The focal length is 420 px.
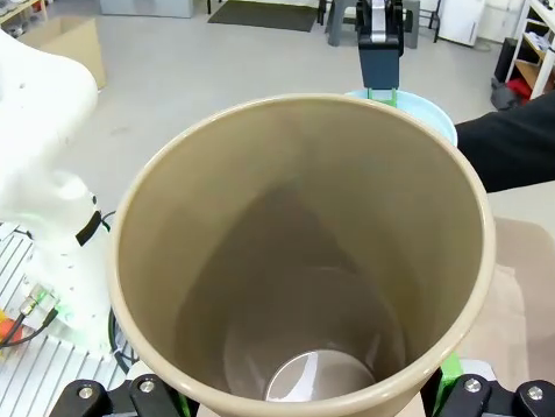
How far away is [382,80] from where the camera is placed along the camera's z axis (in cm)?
27.5

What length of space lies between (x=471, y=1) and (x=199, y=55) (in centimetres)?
228.9

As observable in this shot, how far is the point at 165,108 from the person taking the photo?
2.43 metres

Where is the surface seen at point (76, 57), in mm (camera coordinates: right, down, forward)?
(-1254, -916, 2290)

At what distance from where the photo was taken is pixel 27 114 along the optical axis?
42.2 cm

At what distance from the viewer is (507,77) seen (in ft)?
8.74

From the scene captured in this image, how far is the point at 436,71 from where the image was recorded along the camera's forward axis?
2.88m

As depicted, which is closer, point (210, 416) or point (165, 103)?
point (210, 416)

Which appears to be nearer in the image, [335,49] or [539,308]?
[539,308]

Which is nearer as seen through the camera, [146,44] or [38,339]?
[38,339]

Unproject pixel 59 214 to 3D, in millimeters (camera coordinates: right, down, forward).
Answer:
(-289, 9, 510)

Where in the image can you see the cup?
(304, 274)

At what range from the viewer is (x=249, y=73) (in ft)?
8.95

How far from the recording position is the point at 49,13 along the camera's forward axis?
3.82 metres

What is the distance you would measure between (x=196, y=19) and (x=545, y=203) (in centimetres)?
311.4

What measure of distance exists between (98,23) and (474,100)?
10.830 feet

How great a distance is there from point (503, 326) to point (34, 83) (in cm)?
67.6

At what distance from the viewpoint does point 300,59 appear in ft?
9.46
